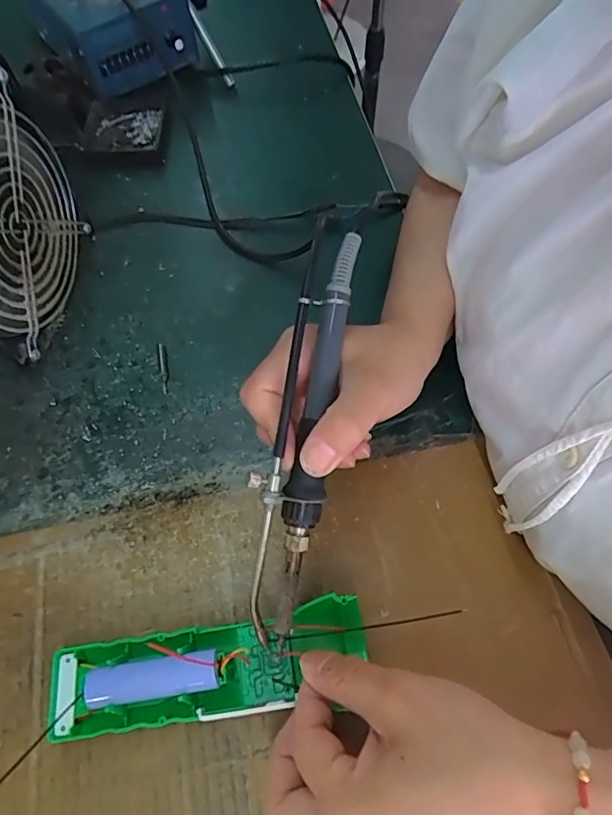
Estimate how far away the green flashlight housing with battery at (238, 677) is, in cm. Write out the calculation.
Opposite edges: (50, 705), (366, 639)
True size across the view ≈ 16.0 cm
Apparent size = √((366 − 50)² + (705 − 639)²) = 323 px
Focal length ≈ 510 px
Depth = focal length × true size / apparent size = 510 × 16.0 / 323 = 25.3 cm
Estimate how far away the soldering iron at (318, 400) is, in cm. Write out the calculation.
Opposite edges: (352, 230), (273, 660)
True size across the view ≈ 21.2 cm
Apparent size = √((352 − 273)² + (660 − 230)²) = 437 px
Depth = focal length × true size / apparent size = 510 × 21.2 / 437 = 24.7 cm
